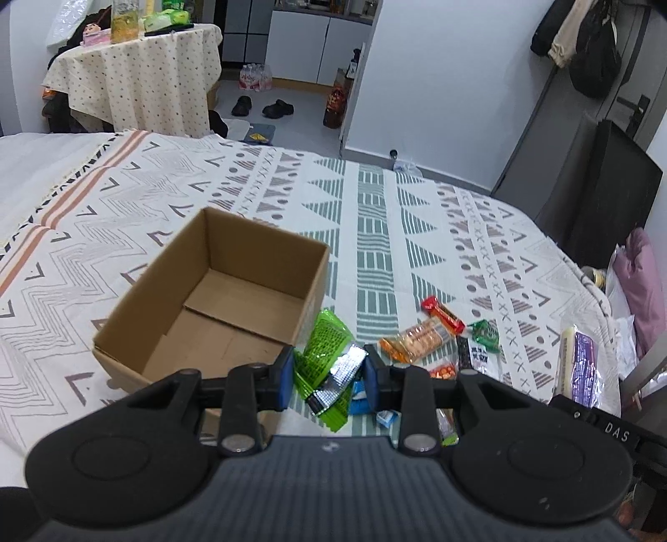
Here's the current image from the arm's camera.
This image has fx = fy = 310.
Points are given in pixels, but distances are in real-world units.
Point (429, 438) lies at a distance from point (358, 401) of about 25.9 cm.
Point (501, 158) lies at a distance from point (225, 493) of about 189.3 cm.
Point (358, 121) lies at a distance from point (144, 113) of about 108.8 cm.
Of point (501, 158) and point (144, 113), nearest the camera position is point (144, 113).
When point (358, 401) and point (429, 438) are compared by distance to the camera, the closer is point (429, 438).
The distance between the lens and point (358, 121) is 146.2 cm.
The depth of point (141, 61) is 56.1 cm.
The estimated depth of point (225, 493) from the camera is 4.3 cm.
